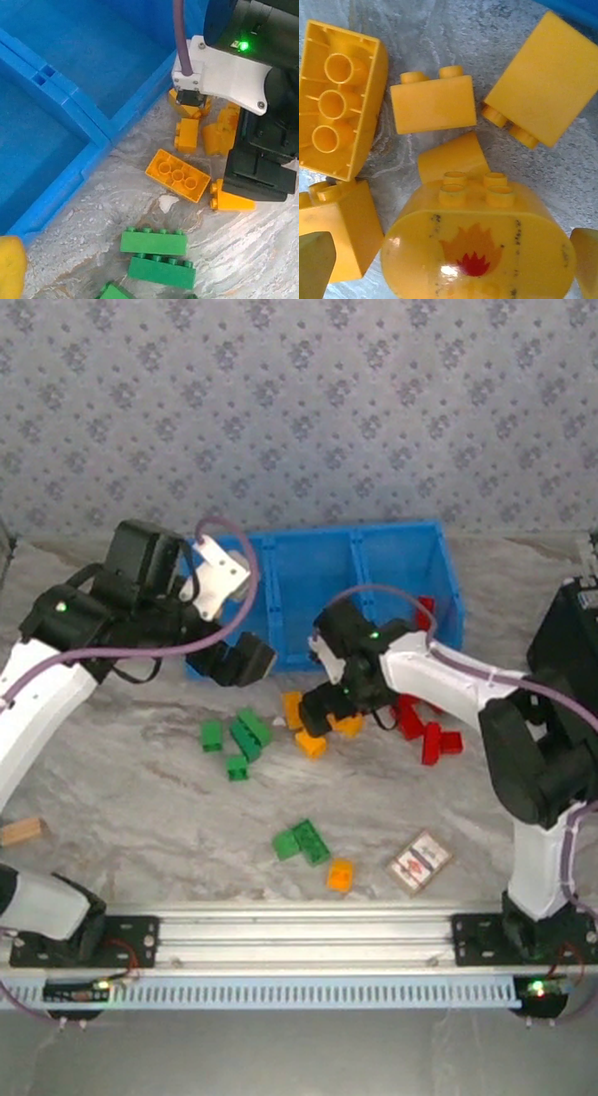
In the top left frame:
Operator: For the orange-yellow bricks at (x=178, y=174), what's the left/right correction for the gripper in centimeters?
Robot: left by 2.0 centimeters
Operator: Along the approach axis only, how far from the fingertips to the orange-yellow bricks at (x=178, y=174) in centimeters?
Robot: around 24.7 centimeters
